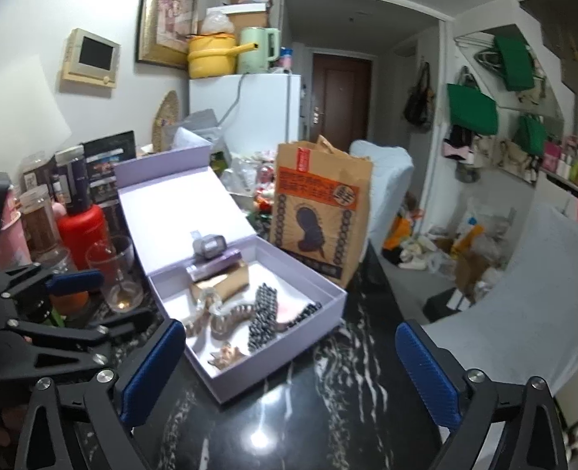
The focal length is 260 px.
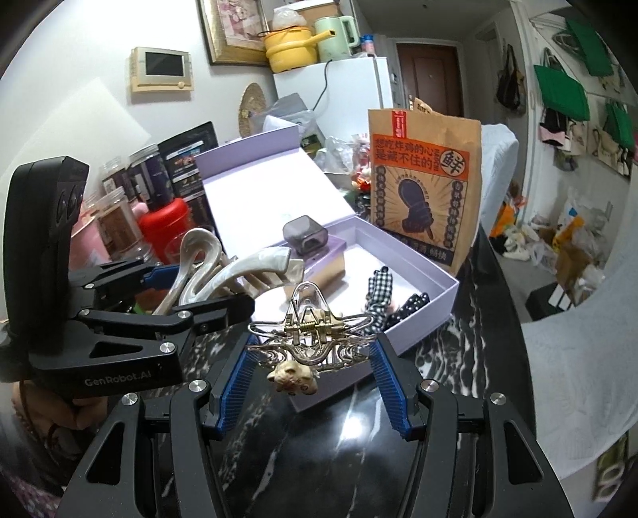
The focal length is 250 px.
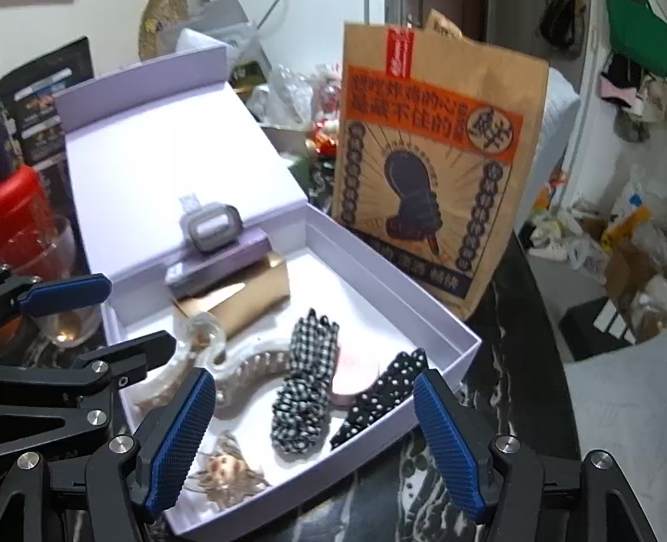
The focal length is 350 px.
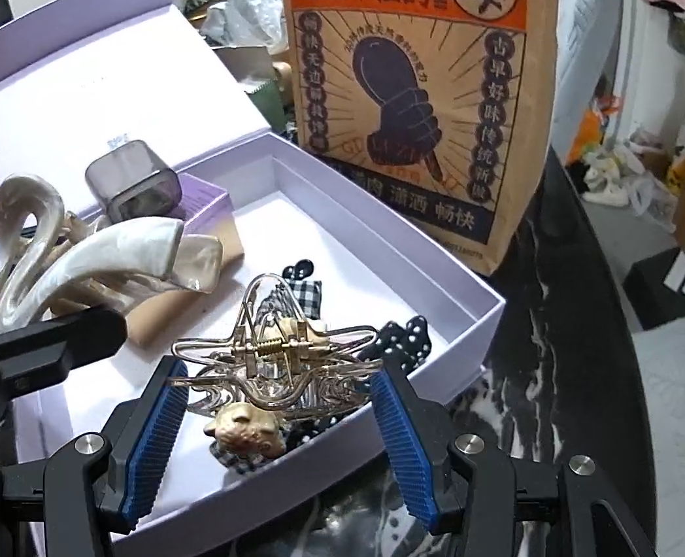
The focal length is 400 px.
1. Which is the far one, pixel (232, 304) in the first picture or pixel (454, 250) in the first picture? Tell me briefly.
Pixel (454, 250) in the first picture sits farther back.
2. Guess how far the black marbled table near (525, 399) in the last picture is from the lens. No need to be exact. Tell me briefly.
Its depth is about 19 cm.
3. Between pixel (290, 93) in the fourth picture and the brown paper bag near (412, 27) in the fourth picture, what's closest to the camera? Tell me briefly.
It looks like the brown paper bag near (412, 27) in the fourth picture is nearer.
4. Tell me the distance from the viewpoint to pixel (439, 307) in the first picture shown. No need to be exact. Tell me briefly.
Pixel (439, 307) in the first picture shown sits about 122 cm away.
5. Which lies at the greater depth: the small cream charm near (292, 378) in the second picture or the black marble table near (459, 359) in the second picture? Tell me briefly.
The farther one is the black marble table.
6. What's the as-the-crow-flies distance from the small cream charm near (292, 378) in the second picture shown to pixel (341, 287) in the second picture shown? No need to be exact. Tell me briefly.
It comes to 26 cm.
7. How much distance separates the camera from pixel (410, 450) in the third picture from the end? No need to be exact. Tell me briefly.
Estimated at 17 cm.
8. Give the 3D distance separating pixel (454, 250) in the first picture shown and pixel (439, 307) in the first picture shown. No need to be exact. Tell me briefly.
Estimated: 82 cm.
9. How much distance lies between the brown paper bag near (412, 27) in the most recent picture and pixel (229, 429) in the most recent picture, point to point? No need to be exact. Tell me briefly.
My estimate is 20 cm.
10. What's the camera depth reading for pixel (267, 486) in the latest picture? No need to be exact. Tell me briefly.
13 cm.
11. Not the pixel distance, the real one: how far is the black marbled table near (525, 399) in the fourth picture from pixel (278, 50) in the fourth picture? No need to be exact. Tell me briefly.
Around 42 cm, point to point.
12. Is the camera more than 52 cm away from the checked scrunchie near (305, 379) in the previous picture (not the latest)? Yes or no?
no
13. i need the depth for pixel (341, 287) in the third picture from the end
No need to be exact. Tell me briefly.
I'd estimate 36 cm.
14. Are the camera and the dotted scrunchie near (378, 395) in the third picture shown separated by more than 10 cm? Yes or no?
yes
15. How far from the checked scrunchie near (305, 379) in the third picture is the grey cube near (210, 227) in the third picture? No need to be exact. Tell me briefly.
Straight line: 14 cm.
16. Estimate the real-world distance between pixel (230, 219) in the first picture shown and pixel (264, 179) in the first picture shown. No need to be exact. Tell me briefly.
Somewhere around 35 cm.
